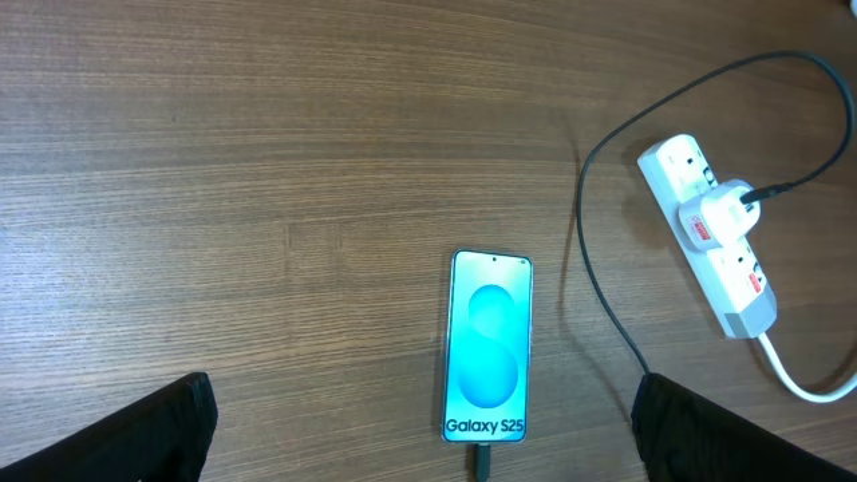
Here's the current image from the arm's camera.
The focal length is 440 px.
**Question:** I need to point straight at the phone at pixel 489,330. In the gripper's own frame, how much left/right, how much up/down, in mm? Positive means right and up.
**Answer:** 47, -141

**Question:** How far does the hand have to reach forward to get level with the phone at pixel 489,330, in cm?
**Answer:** 20.7

